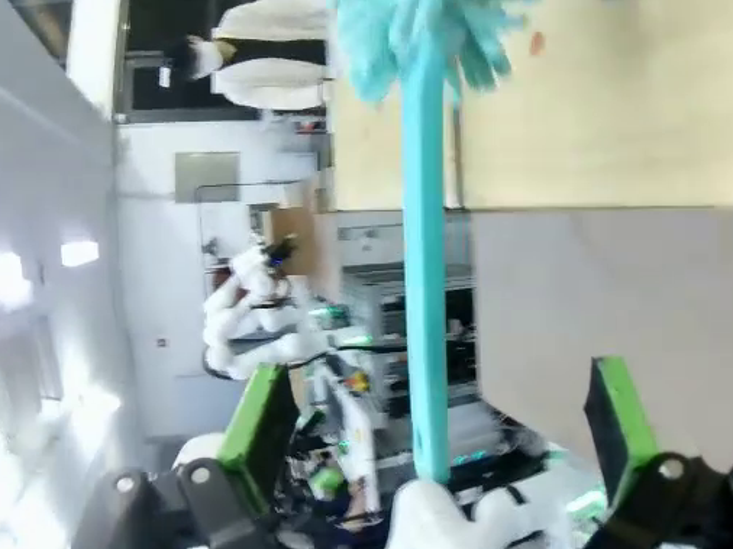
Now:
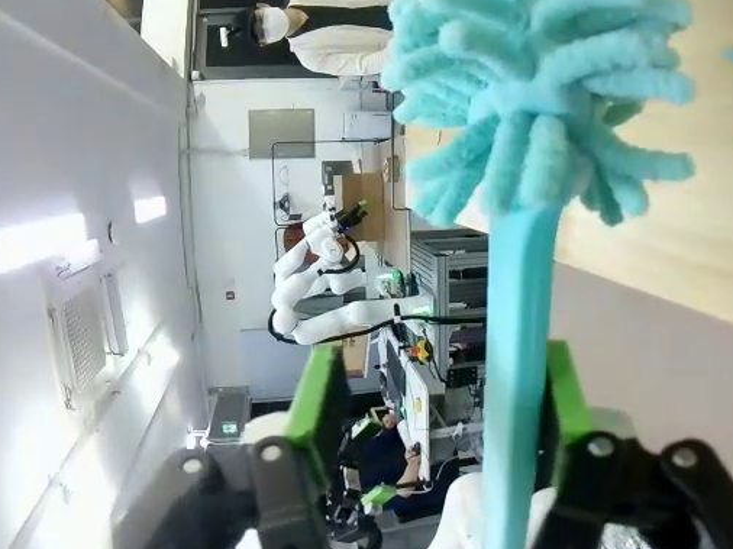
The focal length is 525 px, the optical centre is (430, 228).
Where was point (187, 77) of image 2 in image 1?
[113, 120]
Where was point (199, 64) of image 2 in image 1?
[125, 107]
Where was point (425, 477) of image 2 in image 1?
[375, 508]
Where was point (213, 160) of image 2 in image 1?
[139, 204]
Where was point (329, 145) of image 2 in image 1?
[255, 188]
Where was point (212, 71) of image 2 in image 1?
[137, 114]
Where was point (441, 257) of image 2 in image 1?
[372, 286]
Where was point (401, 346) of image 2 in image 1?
[338, 381]
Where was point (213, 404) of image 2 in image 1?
[151, 454]
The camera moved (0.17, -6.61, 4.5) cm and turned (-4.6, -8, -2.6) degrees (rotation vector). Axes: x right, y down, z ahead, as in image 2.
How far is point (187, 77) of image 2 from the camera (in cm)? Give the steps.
Match in image 1: (113, 120)
Lens distortion: too large to triangulate
Depth by eye ≈ 584.4 cm
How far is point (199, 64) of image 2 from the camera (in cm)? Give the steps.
Match in image 1: (125, 107)
Lens distortion: too large to triangulate
Depth by eye ≈ 604.8 cm
